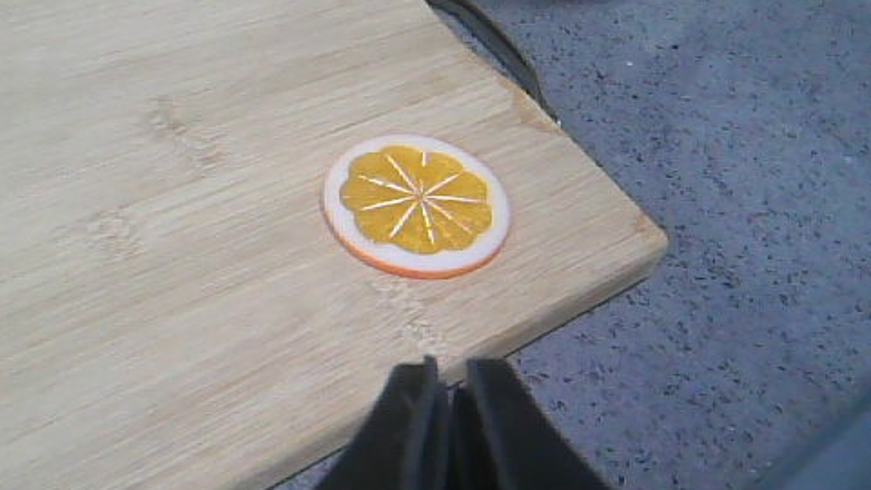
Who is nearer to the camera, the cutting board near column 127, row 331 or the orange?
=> The cutting board is closer to the camera.
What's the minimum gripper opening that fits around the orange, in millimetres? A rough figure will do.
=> I'd estimate 57 millimeters.
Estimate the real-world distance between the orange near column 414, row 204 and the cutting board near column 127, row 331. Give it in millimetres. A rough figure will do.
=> 90 millimeters or so.
